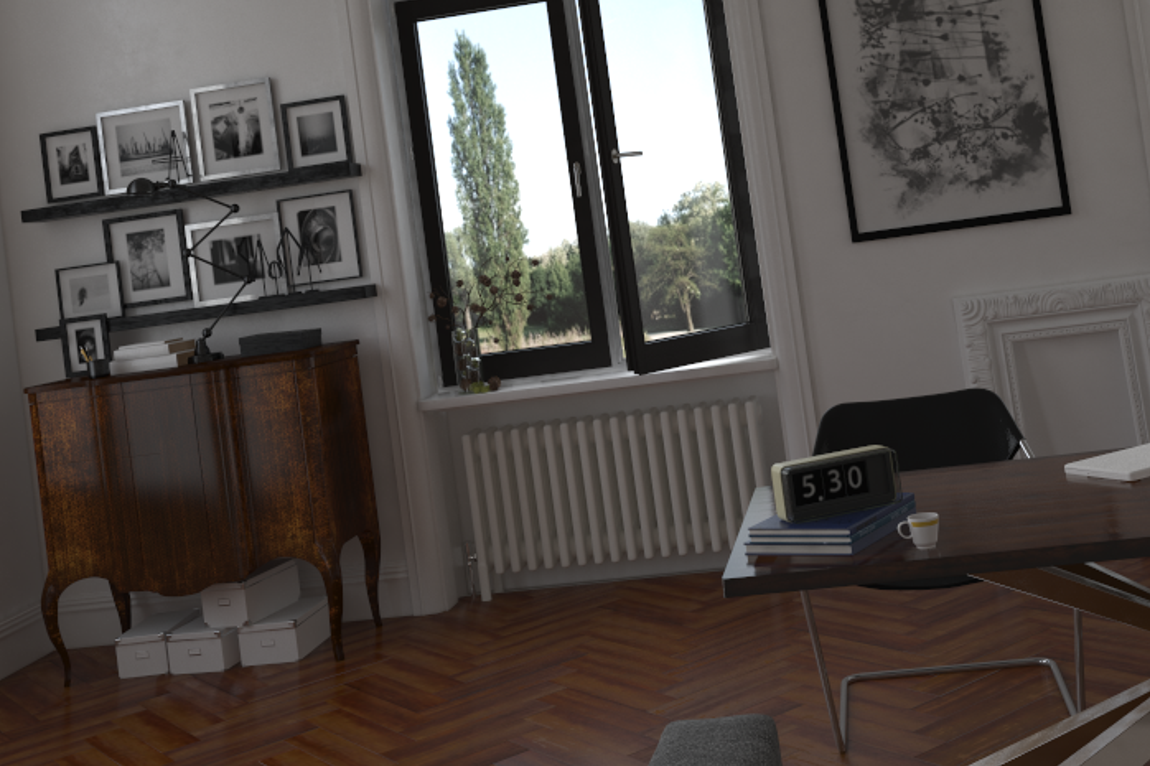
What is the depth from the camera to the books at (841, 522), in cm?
328.7
